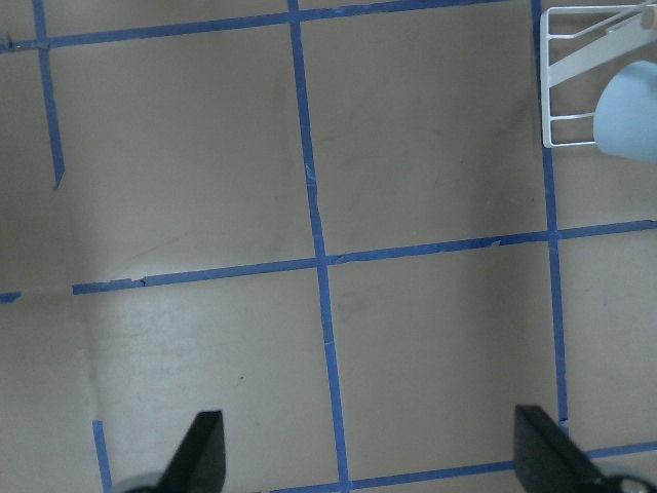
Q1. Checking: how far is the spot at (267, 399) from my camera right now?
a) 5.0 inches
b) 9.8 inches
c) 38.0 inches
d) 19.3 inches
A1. d) 19.3 inches

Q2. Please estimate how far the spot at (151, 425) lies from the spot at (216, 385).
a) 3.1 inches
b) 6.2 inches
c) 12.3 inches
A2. a) 3.1 inches

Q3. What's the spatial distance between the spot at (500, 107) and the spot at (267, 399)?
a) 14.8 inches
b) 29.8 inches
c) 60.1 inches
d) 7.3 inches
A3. a) 14.8 inches

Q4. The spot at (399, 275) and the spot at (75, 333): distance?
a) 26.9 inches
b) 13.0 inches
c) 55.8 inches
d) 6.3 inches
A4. b) 13.0 inches

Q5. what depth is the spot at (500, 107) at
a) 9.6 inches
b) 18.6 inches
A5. b) 18.6 inches

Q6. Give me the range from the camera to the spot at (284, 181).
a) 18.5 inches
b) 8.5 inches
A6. a) 18.5 inches

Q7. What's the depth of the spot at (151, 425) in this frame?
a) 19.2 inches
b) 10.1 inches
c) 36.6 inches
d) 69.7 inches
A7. a) 19.2 inches

